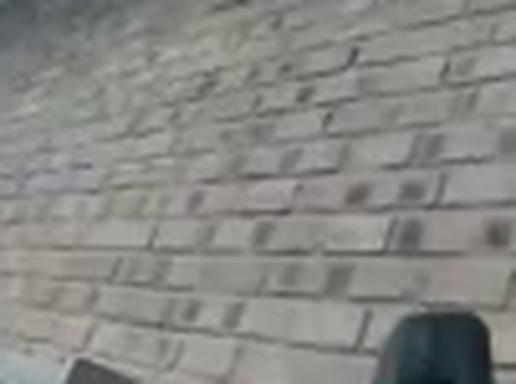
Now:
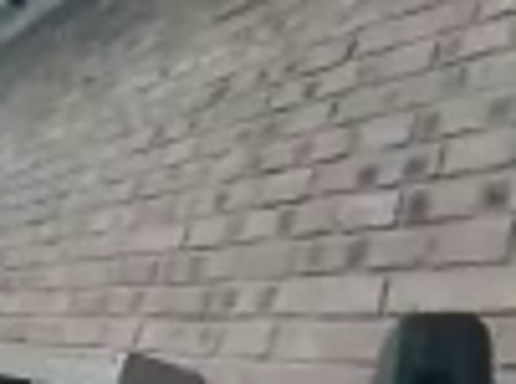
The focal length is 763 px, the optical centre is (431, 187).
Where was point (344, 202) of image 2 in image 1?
[329, 221]
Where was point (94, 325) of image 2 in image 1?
[45, 319]
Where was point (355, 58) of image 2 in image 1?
[356, 67]
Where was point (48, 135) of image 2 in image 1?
[22, 110]
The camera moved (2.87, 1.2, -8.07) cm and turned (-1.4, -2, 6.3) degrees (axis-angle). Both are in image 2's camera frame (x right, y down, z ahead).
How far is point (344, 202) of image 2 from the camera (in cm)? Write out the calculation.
Same point in image 1: (329, 221)
Lens distortion: small
Corrected for the turn = (329, 221) rotated by (1.4, 2, -6.3) degrees = (359, 212)
Disparity in x = 359 - 344 = 15 px
Pixels from centre = 359 - 431 = -72 px
Depth = (focal length * move right - pixels from centre * move ahead) / disparity = (763 * 2.87 - (-72) * (-8.07)) / 15 = (2189.81 - 581.04) / 15 = 1608.77 / 15 = 107.3 cm
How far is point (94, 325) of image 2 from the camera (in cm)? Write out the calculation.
Same point in image 1: (45, 319)
Lens distortion: too large to triangulate
Estimated depth: about 138.6 cm
